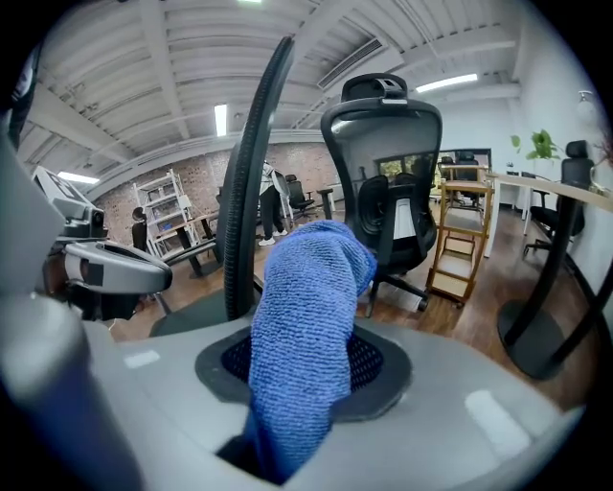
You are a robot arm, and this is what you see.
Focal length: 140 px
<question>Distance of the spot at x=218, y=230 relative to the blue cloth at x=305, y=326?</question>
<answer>518 mm</answer>
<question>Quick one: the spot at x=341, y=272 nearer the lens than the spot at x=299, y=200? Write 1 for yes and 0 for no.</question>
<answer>1</answer>
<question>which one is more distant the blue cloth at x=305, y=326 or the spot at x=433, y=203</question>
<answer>The spot at x=433, y=203</answer>
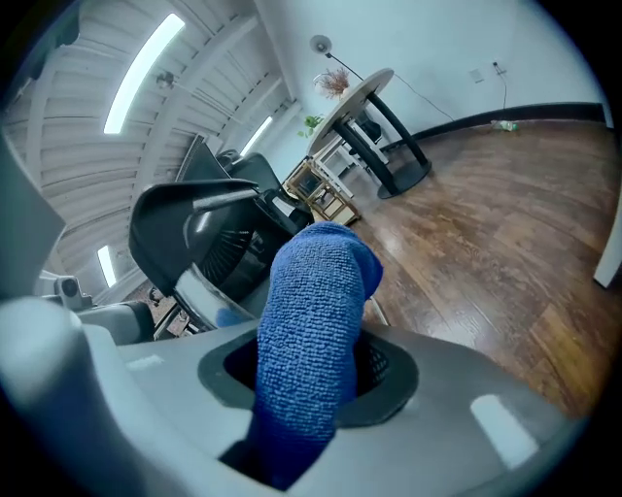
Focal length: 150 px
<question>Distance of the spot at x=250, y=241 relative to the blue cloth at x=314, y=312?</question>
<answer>406 mm</answer>
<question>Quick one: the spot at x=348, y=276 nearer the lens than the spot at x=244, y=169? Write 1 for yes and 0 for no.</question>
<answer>1</answer>
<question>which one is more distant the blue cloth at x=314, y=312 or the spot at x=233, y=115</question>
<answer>The spot at x=233, y=115</answer>
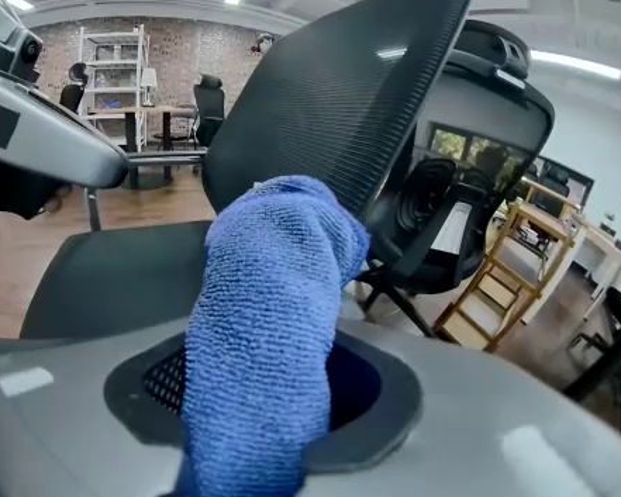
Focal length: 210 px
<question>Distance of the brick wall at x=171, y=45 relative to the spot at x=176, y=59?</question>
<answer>277 mm</answer>
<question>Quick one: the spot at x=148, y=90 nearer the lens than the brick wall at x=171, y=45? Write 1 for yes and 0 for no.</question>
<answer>1</answer>
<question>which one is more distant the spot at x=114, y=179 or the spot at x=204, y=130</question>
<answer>The spot at x=204, y=130</answer>
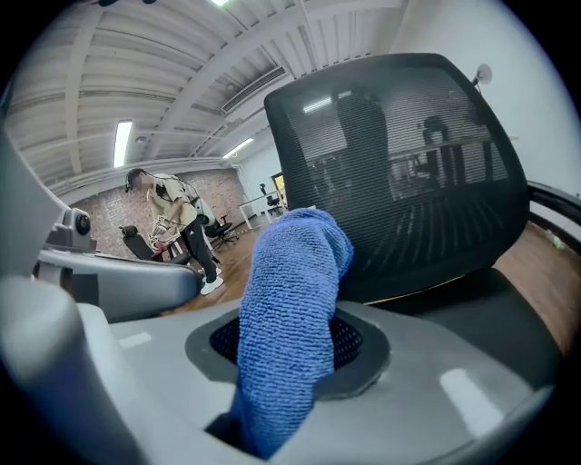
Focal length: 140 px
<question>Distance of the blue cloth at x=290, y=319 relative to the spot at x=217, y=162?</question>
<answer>5407 mm</answer>
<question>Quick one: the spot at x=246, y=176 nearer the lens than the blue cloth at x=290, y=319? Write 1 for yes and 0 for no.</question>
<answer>0</answer>
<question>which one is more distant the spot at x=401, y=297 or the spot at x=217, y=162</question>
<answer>The spot at x=217, y=162</answer>
